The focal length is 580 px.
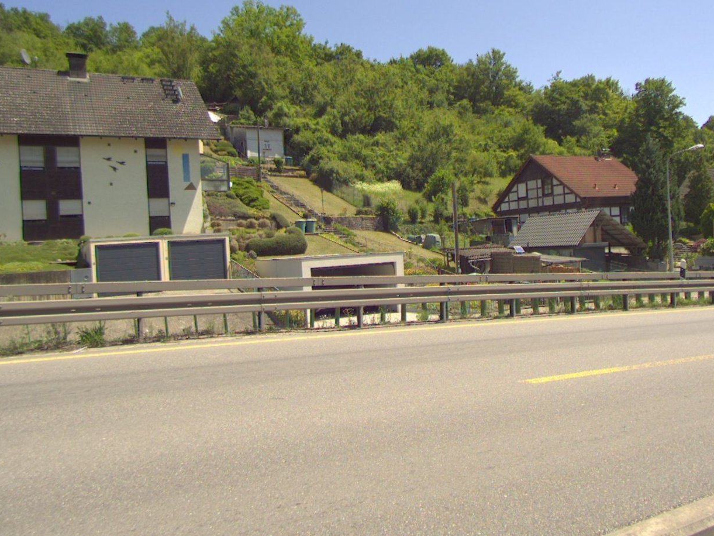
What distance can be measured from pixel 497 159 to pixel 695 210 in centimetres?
2669

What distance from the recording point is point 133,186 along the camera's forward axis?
3252 centimetres

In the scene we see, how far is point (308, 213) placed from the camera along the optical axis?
4409 cm

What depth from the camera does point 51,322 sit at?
835 centimetres

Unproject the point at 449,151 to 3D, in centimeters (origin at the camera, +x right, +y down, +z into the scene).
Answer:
(1082, -1309, 6738)

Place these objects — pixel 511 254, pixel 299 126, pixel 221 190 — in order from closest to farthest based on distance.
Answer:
pixel 511 254 < pixel 221 190 < pixel 299 126

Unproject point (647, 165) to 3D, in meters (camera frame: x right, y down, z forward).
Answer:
(19.42, -6.61, 38.96)

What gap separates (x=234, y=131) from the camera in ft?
205

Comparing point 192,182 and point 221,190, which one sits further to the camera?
point 221,190

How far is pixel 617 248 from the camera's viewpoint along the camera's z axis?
48417 millimetres

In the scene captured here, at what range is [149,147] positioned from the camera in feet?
108

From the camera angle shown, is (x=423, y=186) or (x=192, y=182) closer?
(x=192, y=182)

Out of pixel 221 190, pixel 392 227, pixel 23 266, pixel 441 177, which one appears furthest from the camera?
pixel 441 177

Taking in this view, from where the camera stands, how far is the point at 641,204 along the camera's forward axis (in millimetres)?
39221

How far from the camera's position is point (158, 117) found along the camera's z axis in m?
33.5

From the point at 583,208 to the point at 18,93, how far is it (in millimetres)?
35292

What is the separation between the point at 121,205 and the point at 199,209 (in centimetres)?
444

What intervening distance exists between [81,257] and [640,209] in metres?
34.5

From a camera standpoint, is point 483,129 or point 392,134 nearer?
point 392,134

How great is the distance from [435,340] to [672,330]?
4718 mm

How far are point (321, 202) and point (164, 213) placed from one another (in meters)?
16.9

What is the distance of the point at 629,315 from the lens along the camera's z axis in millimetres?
12451

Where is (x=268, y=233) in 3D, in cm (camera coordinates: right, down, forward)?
(-525, -200, 3387)
